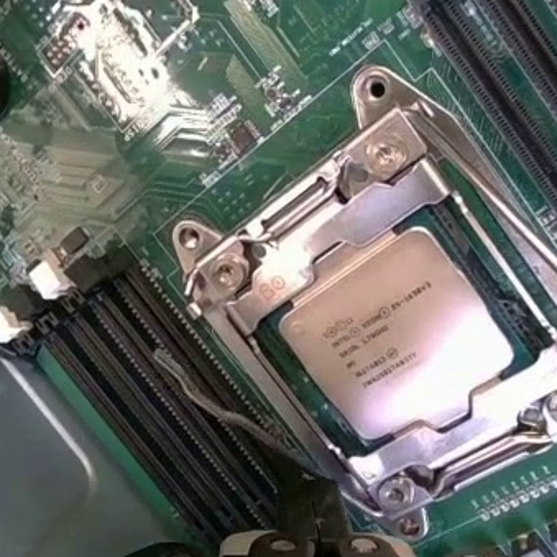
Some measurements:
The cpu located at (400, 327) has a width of 0.043 m.
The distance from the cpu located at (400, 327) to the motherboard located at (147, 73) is 0.085 m.
